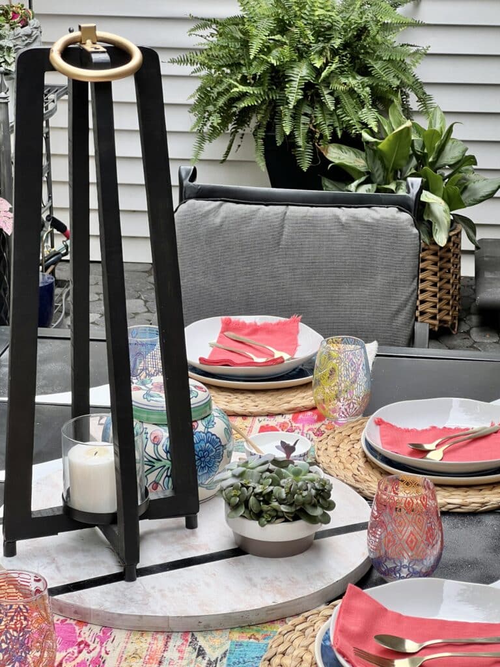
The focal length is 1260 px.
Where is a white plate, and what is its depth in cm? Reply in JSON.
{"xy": [212, 332], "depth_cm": 221.8}
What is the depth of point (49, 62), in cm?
148.5
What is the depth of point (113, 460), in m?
1.537
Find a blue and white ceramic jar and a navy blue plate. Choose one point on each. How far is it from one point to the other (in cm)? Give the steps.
Blue and white ceramic jar: at (160, 442), depth ≈ 162.1 cm
Navy blue plate: at (243, 378), depth ≈ 204.6 cm
Gap across the image ≈ 12.3 cm
Depth gap = 204.6 − 162.1 = 42.5 cm
Distance = √(gap across the image² + depth gap²) = √(12.3² + 42.5²) = 44.2 cm
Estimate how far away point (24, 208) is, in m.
1.510
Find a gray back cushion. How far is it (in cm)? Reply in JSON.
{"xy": [301, 266], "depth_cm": 254.0}
